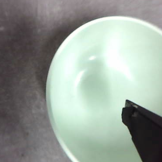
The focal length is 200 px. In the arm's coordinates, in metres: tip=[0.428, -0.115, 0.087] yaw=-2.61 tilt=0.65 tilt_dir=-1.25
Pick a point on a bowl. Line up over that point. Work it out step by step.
Bowl: pixel (119, 93)
Where the gripper would land: (53, 109)
Offset right in the image ≈ 0.081 m
Offset up in the image ≈ 0.021 m
Image right, in the arm's axes = (cos(yaw), sin(yaw)) = (cos(-2.61), sin(-2.61)) = (-0.862, -0.507)
Image up, in the arm's axes = (-sin(yaw), cos(yaw)) = (0.507, -0.862)
Move = offset right × image right + offset up × image up = 0.081 × (-0.862, -0.507) + 0.021 × (0.507, -0.862) = (-0.059, -0.059) m
New position = tip + move = (0.428, -0.115) + (-0.059, -0.059) = (0.369, -0.174) m
Distance to move = √((-0.059)² + (-0.059)²) = 0.083 m
Already lined up (within 0.02 m)? 0.083 ≥ 0.02, so no
